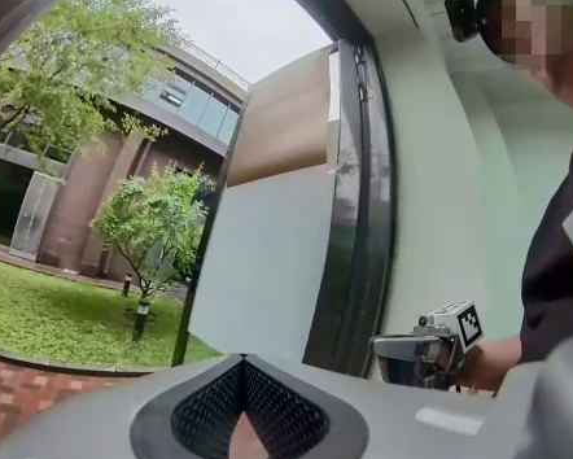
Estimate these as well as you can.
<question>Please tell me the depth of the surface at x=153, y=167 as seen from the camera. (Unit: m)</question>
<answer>3.128</answer>
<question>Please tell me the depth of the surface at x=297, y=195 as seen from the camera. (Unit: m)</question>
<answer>0.766</answer>
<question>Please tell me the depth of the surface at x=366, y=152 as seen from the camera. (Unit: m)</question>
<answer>0.680</answer>
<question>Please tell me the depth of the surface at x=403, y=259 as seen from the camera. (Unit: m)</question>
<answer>0.545</answer>
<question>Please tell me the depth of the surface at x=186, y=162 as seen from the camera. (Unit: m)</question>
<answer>6.663</answer>
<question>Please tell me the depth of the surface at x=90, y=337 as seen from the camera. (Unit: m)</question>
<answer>1.254</answer>
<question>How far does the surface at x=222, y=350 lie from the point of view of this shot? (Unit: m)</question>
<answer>0.664</answer>
